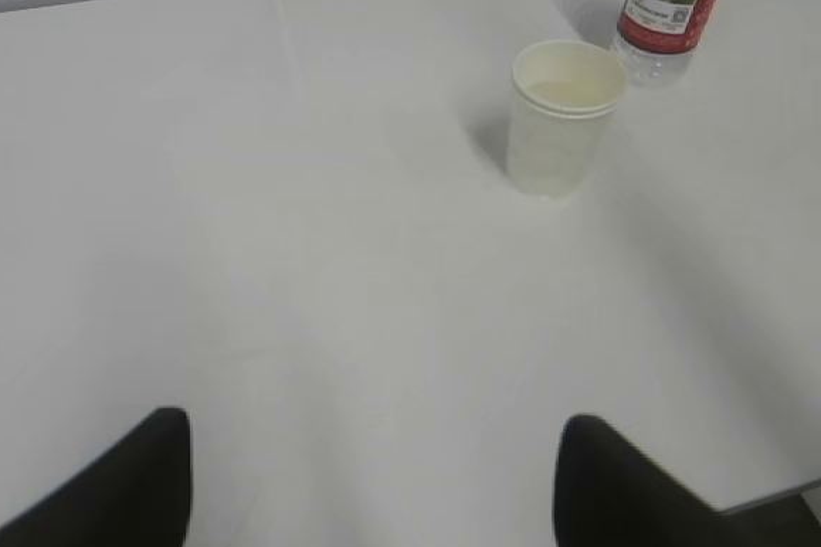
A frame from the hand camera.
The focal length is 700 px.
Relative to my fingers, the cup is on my right.
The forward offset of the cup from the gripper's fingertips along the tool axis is 32.6 centimetres.
